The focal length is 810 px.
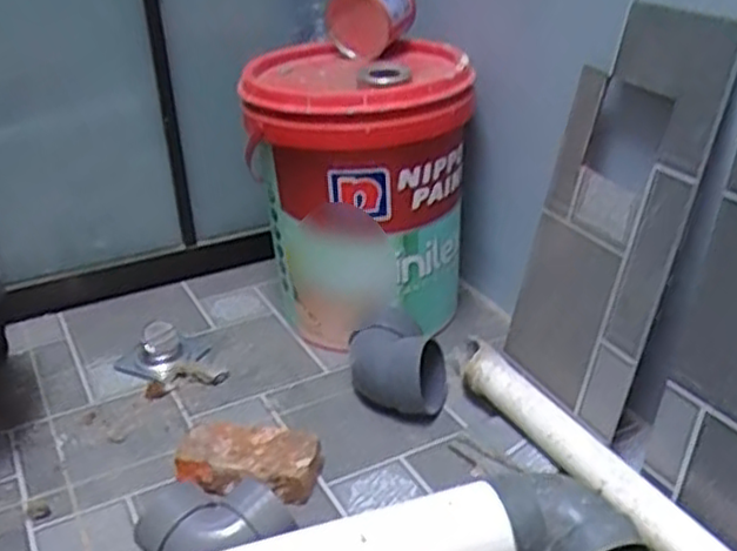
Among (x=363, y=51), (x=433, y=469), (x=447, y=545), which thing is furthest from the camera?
(x=363, y=51)

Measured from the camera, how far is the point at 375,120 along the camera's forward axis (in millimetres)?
1040

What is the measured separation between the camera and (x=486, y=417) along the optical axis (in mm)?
1003

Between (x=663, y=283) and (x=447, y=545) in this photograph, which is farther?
(x=663, y=283)

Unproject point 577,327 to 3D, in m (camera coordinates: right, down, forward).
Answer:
(0.240, 0.059, 0.928)

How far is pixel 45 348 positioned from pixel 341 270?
49.7 centimetres

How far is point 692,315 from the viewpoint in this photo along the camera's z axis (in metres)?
0.804

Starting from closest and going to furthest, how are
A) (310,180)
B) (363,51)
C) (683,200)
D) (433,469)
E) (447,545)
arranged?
(447,545), (683,200), (433,469), (310,180), (363,51)

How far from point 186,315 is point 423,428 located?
484mm

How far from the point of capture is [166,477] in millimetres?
925

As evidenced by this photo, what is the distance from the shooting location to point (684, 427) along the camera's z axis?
0.805 metres

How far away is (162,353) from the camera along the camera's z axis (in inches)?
46.08

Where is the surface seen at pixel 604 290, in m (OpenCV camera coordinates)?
(0.266, 0.017, 0.911)

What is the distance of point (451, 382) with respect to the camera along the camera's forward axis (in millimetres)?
1085

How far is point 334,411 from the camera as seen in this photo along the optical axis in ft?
3.500

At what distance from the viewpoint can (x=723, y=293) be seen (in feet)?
2.508

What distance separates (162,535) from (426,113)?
60.4cm

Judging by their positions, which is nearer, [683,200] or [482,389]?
[683,200]

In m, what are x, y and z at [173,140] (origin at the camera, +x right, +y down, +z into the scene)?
(-0.333, -0.230, 1.396)

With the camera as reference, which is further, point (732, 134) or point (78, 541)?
point (78, 541)

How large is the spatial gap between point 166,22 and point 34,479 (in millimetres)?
794

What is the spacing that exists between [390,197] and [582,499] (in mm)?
491

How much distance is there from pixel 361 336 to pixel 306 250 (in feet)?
0.582
